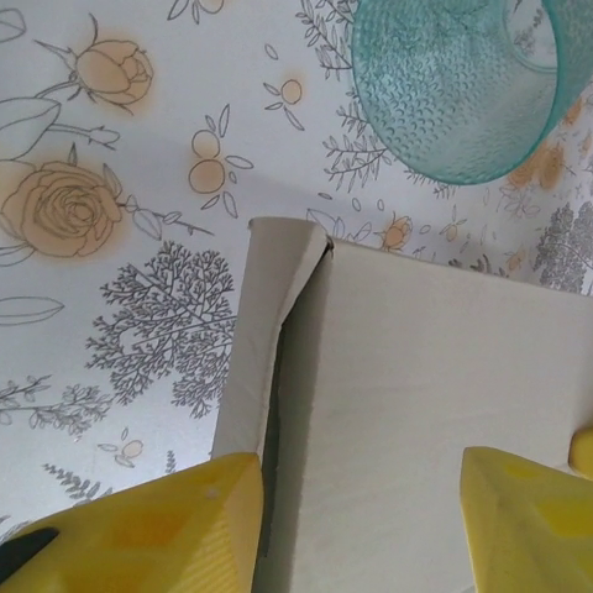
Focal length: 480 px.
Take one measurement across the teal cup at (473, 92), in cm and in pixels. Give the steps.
Real size ≈ 8.0 cm
Opposite edges: (356, 92), (581, 92)
Apparent size = 581 - 356 = 225 px
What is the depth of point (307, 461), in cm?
10.9
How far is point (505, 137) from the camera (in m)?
0.192
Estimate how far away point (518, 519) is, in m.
0.064
